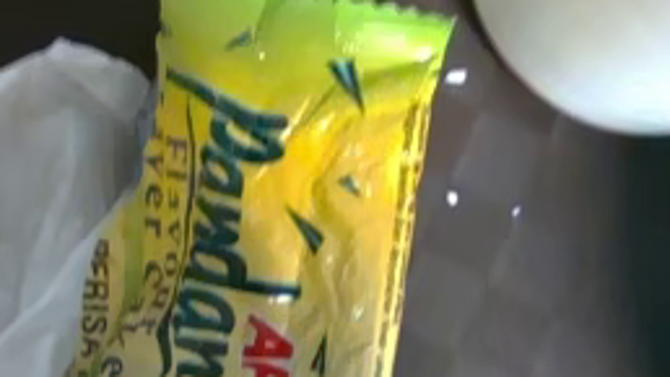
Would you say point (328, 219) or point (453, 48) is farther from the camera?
point (453, 48)
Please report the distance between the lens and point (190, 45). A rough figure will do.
110 mm
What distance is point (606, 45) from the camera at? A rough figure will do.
122 mm
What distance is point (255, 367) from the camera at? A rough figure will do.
107 mm
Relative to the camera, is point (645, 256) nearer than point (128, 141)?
nope
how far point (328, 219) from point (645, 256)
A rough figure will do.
67 mm
